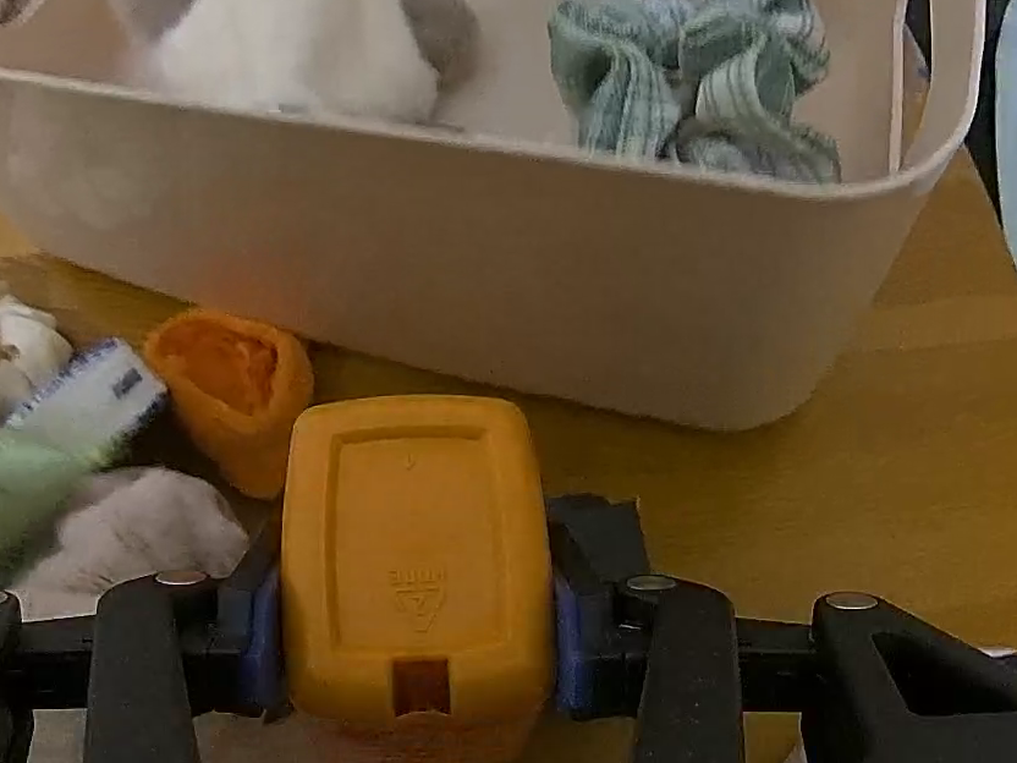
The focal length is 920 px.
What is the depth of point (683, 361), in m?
0.202
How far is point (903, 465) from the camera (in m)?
0.233
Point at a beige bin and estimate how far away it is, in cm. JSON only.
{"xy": [549, 258], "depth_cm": 18.0}
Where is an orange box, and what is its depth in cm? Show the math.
Location: (414, 552)
Edge pixels: (282, 600), (551, 586)
Size in pixels = sqrt((551 - 282)^2 + (600 - 586)^2) = 269 px
Physical size ≈ 3.3 cm
Depth = focal length * physical size / size in pixels = 920 * 3.3 / 269 = 11.3 cm
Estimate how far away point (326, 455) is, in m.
0.120
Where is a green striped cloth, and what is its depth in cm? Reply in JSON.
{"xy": [696, 75], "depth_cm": 19.3}
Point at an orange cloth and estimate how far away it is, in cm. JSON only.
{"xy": [237, 387], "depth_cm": 25.4}
